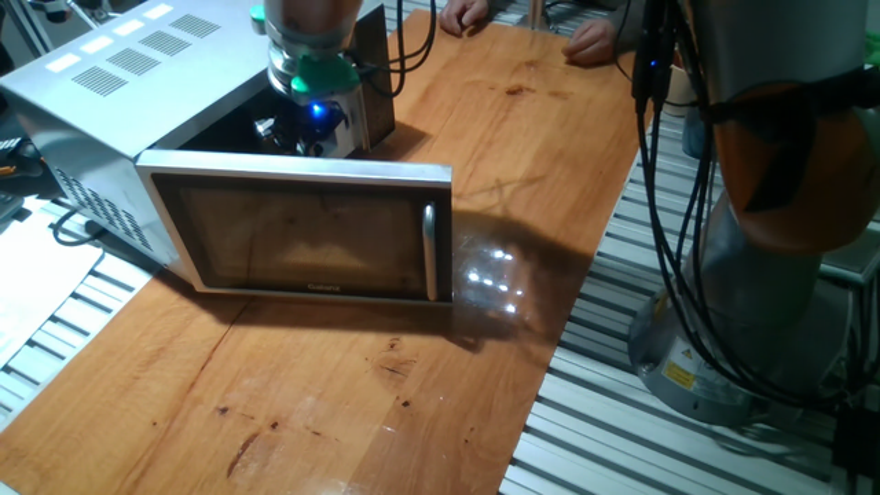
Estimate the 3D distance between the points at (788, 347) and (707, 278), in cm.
10.5
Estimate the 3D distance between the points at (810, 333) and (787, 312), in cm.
3.8
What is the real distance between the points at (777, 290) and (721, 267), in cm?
5.7
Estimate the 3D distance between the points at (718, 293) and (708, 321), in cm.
3.4
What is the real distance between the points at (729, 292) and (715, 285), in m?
0.01
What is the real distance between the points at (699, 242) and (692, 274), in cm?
3.6
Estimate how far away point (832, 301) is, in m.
0.64
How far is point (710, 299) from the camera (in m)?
0.67
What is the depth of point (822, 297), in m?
0.64
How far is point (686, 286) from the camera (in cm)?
69.6
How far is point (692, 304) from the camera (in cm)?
69.0
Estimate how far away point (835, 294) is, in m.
0.64
